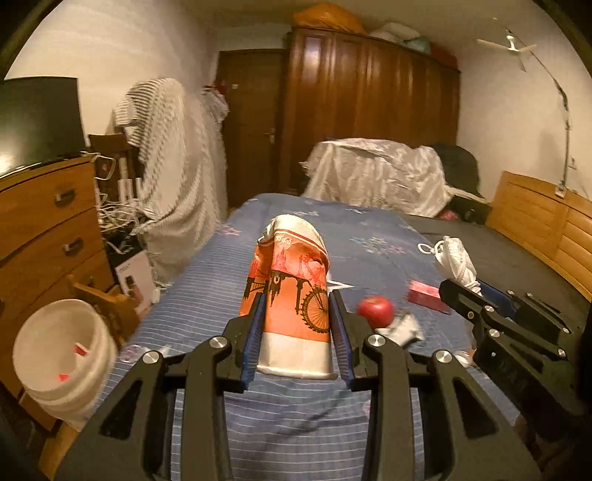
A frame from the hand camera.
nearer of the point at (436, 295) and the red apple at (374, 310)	the red apple at (374, 310)
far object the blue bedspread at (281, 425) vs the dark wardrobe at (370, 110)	the dark wardrobe
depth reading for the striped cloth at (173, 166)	1.22 m
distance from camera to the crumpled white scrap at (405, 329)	0.37 m
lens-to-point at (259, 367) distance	0.09 m
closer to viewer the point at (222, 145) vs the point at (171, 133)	the point at (171, 133)
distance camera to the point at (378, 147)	1.72 m
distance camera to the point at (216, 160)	2.04 m
